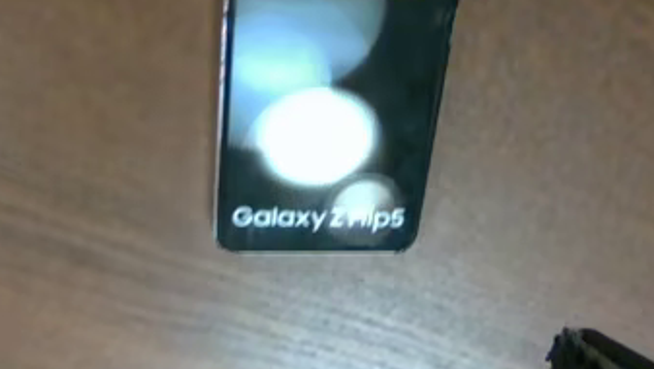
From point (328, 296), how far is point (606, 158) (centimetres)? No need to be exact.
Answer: 11
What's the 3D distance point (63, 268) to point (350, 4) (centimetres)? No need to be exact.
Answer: 13
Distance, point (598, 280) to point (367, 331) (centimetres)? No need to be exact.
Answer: 9
